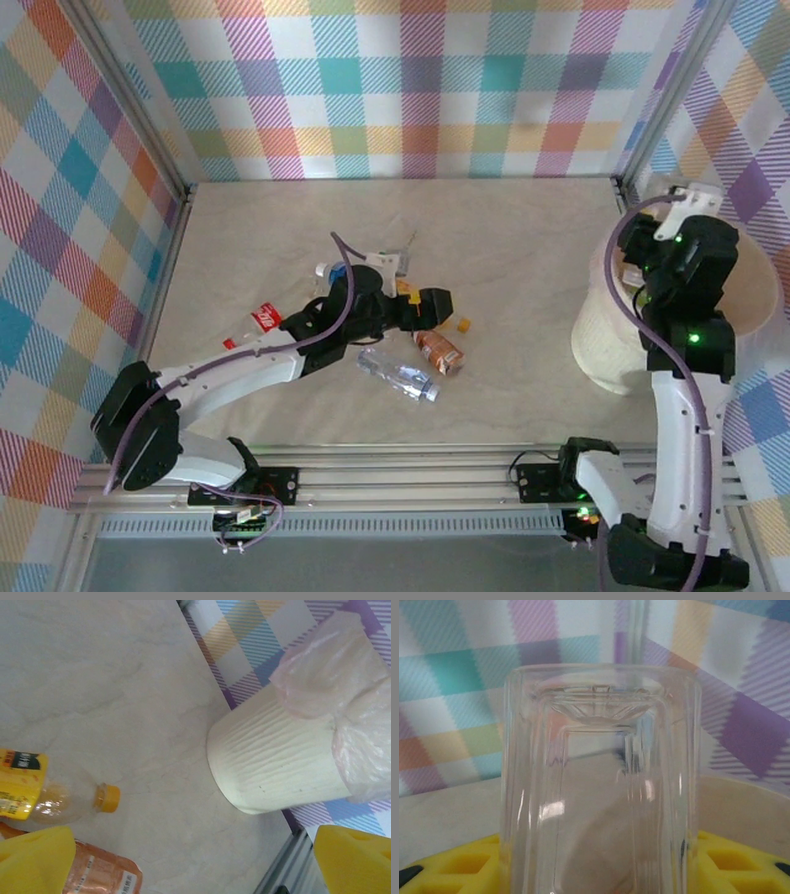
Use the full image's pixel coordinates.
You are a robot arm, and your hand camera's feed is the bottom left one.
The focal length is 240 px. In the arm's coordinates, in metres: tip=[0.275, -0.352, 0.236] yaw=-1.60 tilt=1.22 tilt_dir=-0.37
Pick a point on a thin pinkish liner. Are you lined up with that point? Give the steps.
Thin pinkish liner: at (342, 673)
Spot straight below the gripper: (35, 887)
Gap right in the image: about 0.194 m
Gap up in the image: about 0.218 m
Image right, in the arm's axes = (cos(yaw), sin(yaw)) = (cos(-1.60), sin(-1.60)) = (-0.029, -1.000)
Image up, in the arm's axes = (-sin(yaw), cos(yaw)) = (1.000, -0.029)
Move = gap right * image right + gap up * image up = 0.194 * (-0.029, -1.000) + 0.218 * (1.000, -0.029) = (0.212, -0.200) m
Goal = tip + move = (0.275, -0.352) + (0.212, -0.200) = (0.487, -0.552) m
Length of the move = sqrt(0.212^2 + (-0.200)^2) = 0.291 m
Lined up (within 0.02 m)? 0.291 >= 0.02, so no
